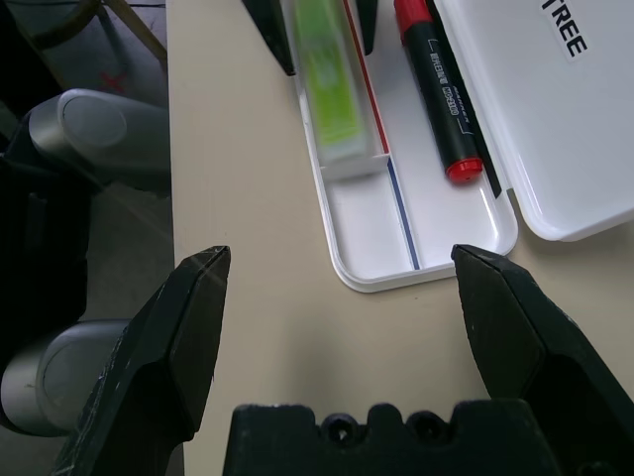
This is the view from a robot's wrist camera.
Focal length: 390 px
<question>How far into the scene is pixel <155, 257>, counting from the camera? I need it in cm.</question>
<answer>107.2</answer>
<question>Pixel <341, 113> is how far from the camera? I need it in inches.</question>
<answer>7.9</answer>
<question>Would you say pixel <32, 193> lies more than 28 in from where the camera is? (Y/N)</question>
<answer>N</answer>
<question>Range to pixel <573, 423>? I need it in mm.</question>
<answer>75</answer>
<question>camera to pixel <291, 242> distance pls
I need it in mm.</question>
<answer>197</answer>
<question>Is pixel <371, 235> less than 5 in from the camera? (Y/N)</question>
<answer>N</answer>
